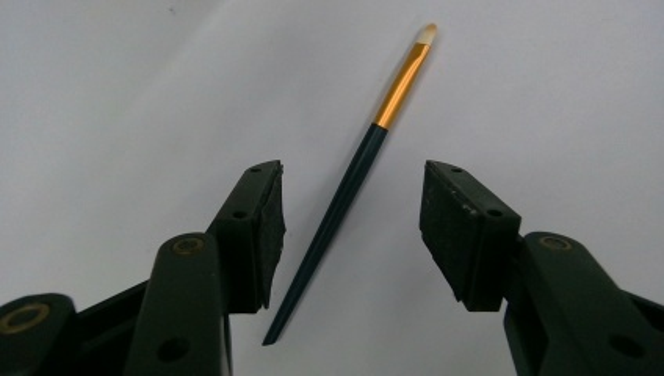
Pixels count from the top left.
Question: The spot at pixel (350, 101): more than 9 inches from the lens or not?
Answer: nope

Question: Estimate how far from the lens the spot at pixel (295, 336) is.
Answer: approximately 6.0 inches

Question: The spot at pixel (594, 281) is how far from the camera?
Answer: approximately 2.4 inches

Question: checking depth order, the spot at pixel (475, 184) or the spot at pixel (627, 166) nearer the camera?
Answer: the spot at pixel (475, 184)

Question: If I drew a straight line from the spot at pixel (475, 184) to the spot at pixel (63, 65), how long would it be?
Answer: approximately 6.7 inches

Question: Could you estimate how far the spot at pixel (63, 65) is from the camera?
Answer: approximately 5.7 inches

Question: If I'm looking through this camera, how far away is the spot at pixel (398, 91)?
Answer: approximately 5.1 inches

